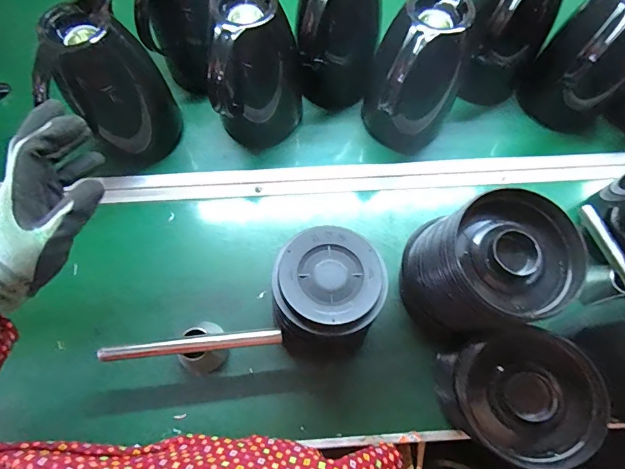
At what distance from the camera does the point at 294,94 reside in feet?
2.004

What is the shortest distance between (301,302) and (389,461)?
20.3 cm

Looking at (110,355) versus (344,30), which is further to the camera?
(344,30)

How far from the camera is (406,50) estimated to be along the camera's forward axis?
1.494 feet

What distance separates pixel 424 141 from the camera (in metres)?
0.632

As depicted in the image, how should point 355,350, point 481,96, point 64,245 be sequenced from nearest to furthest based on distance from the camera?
point 64,245 → point 355,350 → point 481,96

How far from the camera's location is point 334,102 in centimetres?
67.1

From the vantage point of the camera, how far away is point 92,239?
56.0cm

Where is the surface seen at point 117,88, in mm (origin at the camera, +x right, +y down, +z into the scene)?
(-276, -207, 571)

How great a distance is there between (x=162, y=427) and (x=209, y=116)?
0.440 m

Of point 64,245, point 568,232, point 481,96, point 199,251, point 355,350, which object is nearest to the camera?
point 64,245

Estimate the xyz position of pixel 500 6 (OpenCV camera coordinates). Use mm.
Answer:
(232, -281, 497)

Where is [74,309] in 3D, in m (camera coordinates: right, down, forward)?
(-0.311, 0.098, 0.528)

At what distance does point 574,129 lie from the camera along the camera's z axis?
2.111 feet

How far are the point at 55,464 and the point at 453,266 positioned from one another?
424 mm

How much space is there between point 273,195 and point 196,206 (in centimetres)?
11.2

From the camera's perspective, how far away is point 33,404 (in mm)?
500

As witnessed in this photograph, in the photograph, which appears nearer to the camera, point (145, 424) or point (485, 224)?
point (485, 224)

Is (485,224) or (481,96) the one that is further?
(481,96)

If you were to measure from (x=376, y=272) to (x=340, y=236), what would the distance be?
5.5 cm

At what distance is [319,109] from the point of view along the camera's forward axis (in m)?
0.666

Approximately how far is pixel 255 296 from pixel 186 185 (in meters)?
0.197

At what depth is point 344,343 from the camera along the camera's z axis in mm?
512
